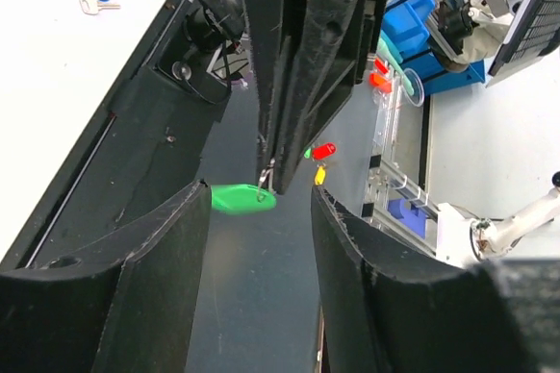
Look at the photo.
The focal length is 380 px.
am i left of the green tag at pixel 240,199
no
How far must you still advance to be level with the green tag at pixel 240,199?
1.5 cm more.
